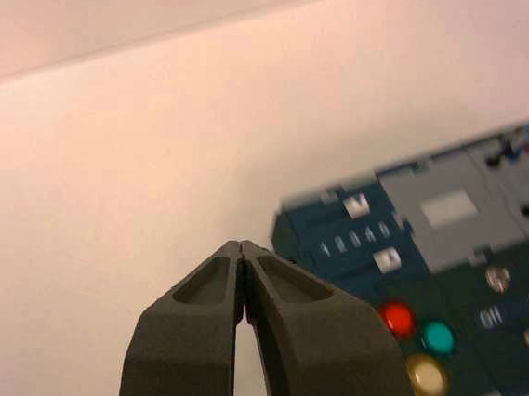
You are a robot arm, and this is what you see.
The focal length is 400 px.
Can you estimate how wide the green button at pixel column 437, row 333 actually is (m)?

It's about 0.025 m across.

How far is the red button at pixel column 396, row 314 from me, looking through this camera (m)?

Maybe 0.331 m.

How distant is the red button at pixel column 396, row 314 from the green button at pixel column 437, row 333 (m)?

Just about 0.033 m.

